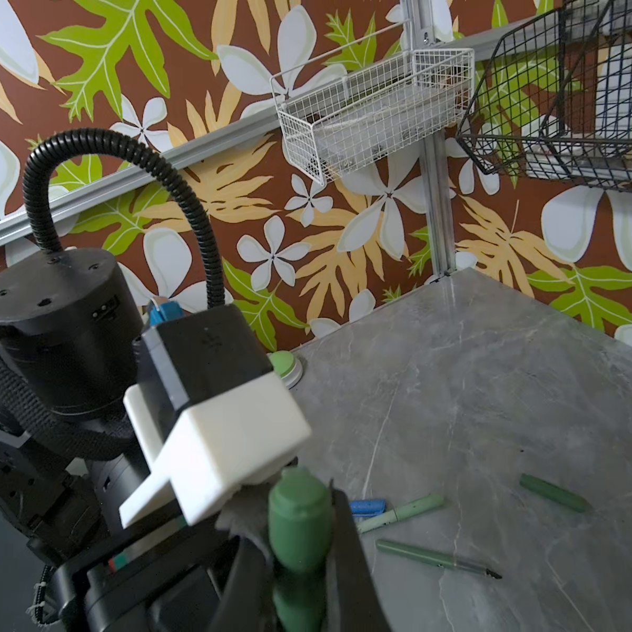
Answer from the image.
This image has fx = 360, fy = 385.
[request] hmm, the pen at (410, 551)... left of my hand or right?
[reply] Right.
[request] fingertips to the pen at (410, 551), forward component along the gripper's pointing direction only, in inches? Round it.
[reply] Roughly 7 inches.
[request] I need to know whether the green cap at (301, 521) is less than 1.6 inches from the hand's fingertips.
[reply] Yes.
